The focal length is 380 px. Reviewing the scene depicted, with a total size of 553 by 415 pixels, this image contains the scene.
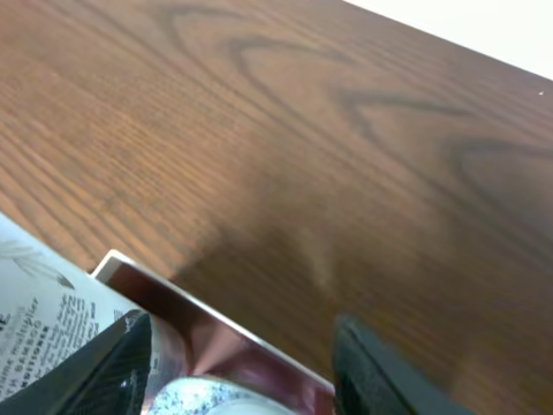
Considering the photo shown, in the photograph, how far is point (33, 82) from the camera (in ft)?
1.023

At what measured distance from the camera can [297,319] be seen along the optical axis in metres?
0.245

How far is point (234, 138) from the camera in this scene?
296 mm

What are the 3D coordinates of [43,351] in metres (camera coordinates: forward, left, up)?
(0.089, 0.059, -0.037)

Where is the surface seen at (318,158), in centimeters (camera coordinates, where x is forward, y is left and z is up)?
(29.1, -3.1, 3.8)

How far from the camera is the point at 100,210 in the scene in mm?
269

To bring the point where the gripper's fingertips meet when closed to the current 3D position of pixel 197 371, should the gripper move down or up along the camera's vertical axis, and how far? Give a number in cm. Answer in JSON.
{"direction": "down", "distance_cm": 6.9}

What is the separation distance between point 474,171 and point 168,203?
0.747 feet

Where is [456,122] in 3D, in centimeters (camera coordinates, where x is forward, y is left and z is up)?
(30.7, -14.0, 6.6)

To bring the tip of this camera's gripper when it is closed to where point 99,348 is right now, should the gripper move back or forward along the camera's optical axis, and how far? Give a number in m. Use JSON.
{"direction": "back", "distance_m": 0.020}

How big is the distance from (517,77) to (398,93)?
0.326ft

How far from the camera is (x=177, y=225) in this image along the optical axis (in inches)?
10.50

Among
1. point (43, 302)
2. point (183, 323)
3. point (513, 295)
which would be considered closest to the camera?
point (43, 302)

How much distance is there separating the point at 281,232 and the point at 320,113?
106 mm

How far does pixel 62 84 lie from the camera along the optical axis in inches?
12.27

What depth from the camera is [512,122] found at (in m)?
0.309

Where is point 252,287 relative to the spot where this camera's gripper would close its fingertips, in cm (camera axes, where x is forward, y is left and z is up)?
(15.8, 0.6, -1.9)

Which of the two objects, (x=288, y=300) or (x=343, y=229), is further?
(x=343, y=229)

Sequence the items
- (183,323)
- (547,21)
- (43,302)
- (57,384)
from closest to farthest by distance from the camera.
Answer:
(57,384)
(43,302)
(183,323)
(547,21)

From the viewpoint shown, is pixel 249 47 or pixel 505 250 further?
pixel 249 47

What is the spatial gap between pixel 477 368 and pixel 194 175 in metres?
0.225

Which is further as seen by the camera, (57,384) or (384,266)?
(384,266)

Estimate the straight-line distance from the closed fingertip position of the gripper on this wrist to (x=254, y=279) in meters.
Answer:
0.160

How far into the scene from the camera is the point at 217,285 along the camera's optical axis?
0.252 meters

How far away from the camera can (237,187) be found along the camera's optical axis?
11.01 inches

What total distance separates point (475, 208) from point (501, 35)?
14.5cm

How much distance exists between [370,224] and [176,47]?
0.229 m
